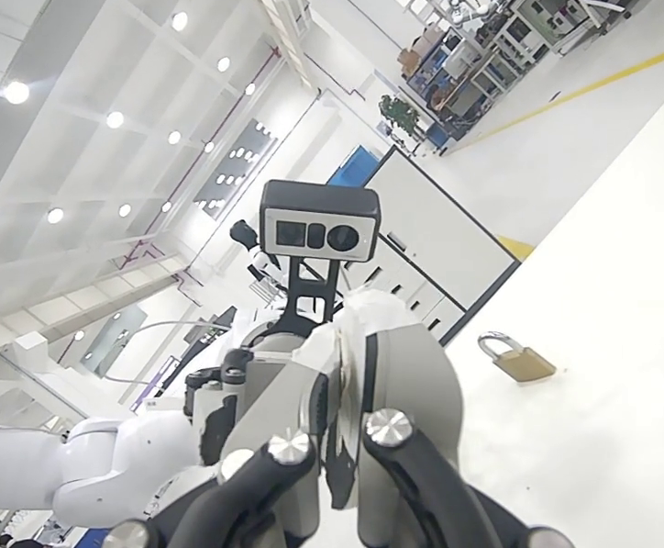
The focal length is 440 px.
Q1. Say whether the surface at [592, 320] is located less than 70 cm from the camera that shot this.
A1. yes

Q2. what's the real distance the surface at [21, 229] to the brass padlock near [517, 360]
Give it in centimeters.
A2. approx 554.1 cm

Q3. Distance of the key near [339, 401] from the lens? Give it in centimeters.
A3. Approximately 11.4 cm.

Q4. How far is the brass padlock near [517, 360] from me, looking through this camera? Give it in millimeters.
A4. It's about 386 mm away.

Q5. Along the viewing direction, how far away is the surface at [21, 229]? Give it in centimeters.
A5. It's roughly 463.3 cm from the lens.

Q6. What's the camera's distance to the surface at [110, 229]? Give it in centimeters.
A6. It's 615.2 cm away.

